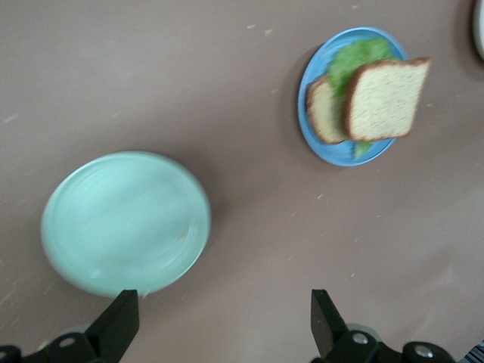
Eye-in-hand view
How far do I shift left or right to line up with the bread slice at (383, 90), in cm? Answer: 21.4 cm to the right
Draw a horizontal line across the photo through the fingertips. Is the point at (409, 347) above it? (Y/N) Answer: N
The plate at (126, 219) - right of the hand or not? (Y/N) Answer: N
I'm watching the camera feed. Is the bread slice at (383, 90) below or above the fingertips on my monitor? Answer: above
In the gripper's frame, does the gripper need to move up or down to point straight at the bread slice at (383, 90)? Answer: up
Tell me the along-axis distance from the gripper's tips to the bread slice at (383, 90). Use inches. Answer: 11.0 in
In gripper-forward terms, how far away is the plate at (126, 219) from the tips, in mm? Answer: 230 mm
